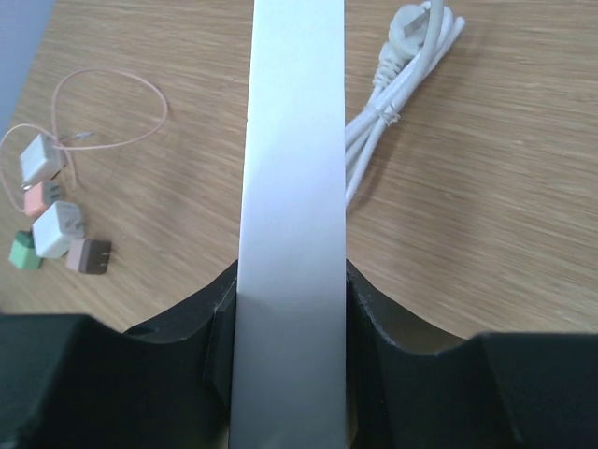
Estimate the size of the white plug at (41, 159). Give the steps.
Physical span: about 6.7 cm
Opposite edges: (22, 179), (55, 146)
Span in pixels = sqrt((55 - 22)^2 + (179 - 146)^2) = 47 px
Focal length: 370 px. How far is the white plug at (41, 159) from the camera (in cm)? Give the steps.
Distance from the camera = focal length * physical span / span in pixels = 370 * 6.7 / 47 = 52.7 cm
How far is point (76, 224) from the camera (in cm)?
47.1
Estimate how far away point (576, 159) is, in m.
0.231
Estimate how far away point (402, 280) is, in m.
0.272
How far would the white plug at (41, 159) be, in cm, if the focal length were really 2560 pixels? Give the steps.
Distance from the camera = focal length * physical span / span in pixels = 2560 * 6.7 / 47 = 364.9 cm
